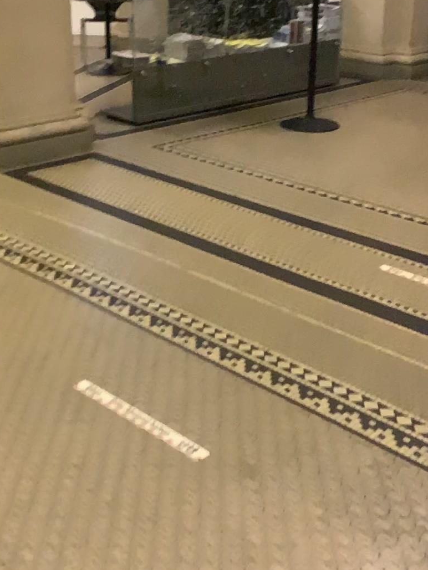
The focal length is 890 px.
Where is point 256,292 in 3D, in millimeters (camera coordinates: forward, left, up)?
(3668, -177, -32)

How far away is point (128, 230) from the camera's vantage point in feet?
14.1

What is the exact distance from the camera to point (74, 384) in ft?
9.74

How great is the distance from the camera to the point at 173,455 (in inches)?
102

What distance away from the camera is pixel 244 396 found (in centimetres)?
291

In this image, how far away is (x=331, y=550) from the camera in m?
2.24

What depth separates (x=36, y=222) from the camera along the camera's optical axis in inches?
172

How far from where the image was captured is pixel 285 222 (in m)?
4.42

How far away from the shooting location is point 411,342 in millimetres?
3244

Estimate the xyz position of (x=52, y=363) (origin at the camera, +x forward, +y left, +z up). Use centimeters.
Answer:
(310, 55, -27)

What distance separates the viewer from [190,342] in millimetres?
3264
